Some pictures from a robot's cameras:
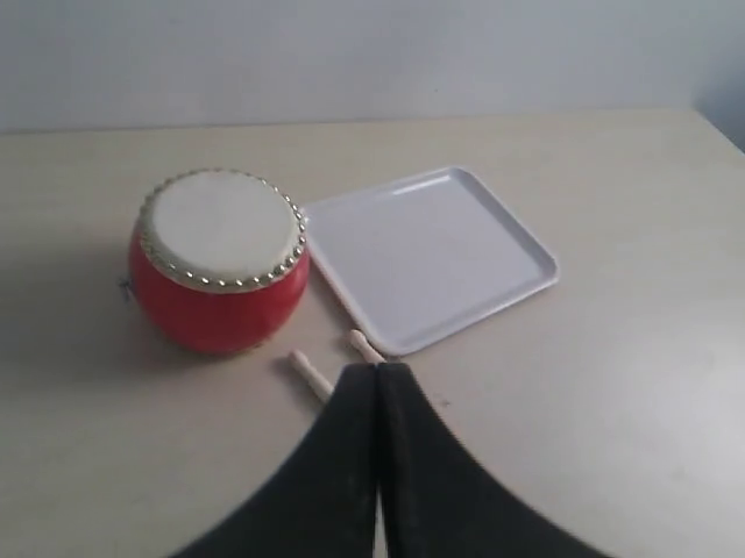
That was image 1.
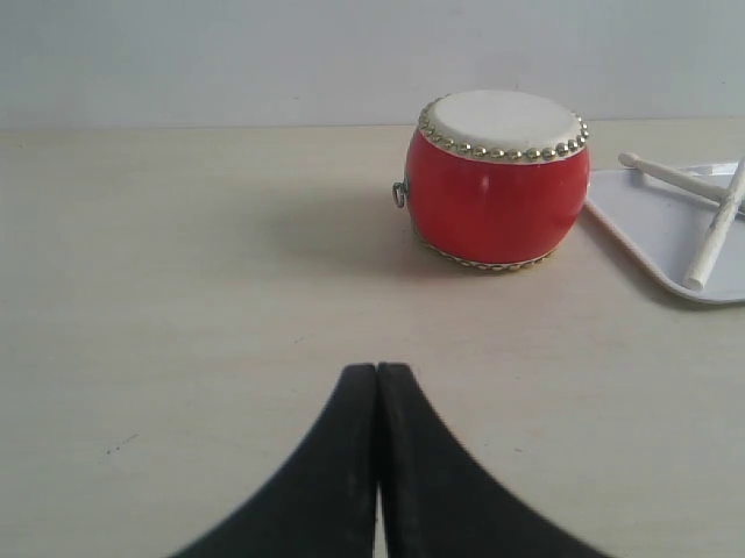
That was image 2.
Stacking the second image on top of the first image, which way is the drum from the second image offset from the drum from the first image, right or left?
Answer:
right
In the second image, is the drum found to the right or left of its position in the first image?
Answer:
right
